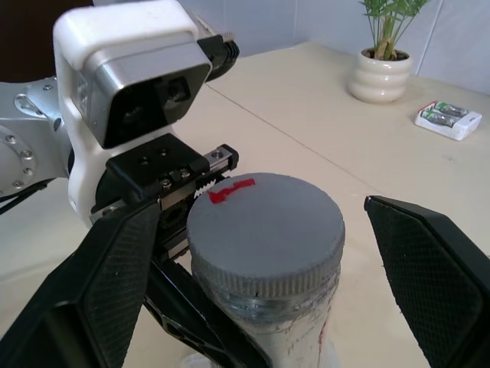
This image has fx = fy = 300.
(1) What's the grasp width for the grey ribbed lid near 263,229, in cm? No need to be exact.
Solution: In reality, the grey ribbed lid near 263,229 is 5 centimeters wide.
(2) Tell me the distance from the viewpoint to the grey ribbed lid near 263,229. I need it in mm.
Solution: Along the camera's viewing axis, the grey ribbed lid near 263,229 is 89 millimeters out.
